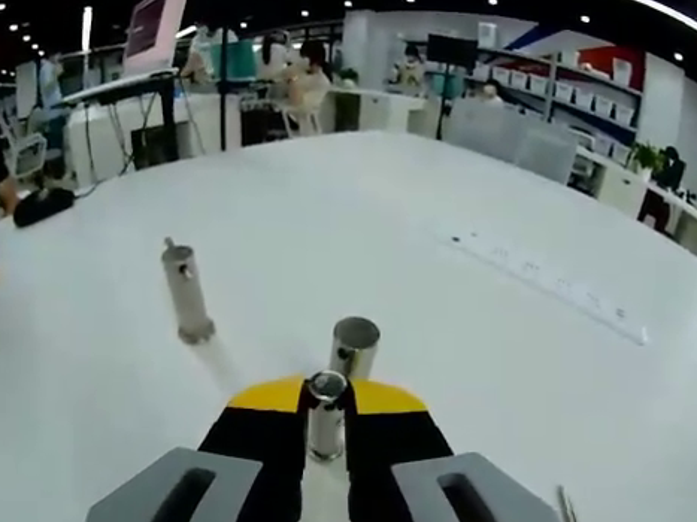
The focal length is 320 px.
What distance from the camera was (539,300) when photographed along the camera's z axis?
0.866 ft

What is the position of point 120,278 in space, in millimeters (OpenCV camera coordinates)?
(-197, 18, 223)

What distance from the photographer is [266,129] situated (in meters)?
2.070

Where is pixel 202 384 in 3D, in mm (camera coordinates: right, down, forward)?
(-83, 73, 161)

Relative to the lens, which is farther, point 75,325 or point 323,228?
point 323,228

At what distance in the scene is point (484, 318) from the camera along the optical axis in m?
0.239

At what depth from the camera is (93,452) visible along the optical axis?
4.00 inches

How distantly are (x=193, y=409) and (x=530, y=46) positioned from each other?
5.714 m

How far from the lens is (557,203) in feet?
1.795

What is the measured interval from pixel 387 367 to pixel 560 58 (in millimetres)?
5290

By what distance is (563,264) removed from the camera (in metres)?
0.329

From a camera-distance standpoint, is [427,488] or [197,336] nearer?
[427,488]

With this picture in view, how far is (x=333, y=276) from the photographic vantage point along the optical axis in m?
0.268

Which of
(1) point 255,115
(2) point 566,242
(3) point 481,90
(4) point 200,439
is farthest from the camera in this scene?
(3) point 481,90

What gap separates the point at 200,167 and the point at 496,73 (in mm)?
5221

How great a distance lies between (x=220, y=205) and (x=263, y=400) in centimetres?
32.4

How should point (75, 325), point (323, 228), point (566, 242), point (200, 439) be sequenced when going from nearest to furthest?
point (200, 439) < point (75, 325) < point (323, 228) < point (566, 242)

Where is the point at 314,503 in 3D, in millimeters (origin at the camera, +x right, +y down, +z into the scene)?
(-12, 112, 114)

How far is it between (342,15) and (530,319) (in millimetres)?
6245

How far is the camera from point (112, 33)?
313.3 centimetres

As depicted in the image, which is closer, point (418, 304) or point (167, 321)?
point (167, 321)

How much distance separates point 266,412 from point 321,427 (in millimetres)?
38

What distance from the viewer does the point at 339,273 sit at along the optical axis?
10.70 inches
